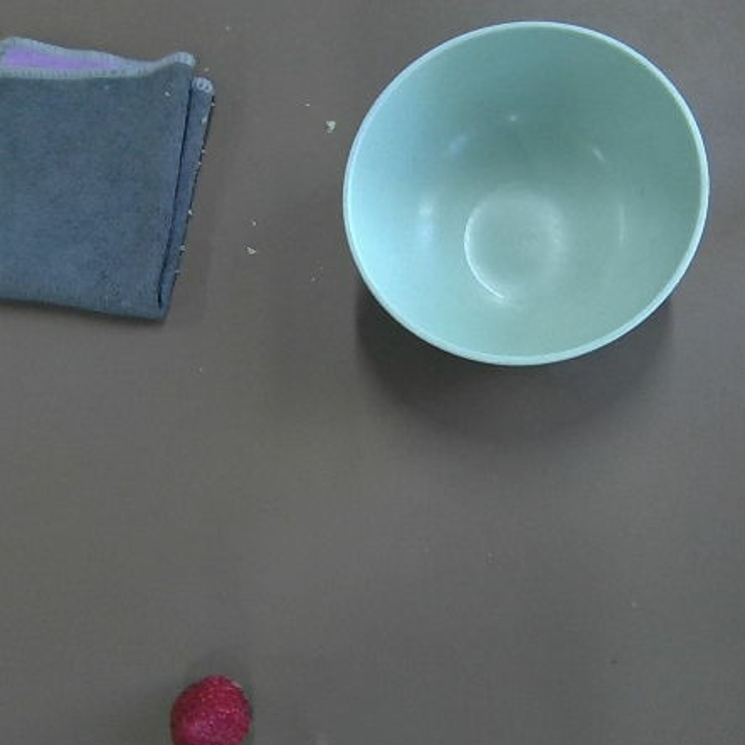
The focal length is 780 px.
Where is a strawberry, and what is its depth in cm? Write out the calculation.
Location: (211, 718)
Opposite edges: (170, 718), (251, 718)
Span in the image = 251 − 170 = 81 px
Physical span ≈ 3.1 cm
Depth = focal length × physical span ÷ span in the image = 780 × 3.1 ÷ 81 = 29.9 cm
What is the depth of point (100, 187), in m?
0.36
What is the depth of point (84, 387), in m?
0.36
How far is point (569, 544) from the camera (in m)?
0.32
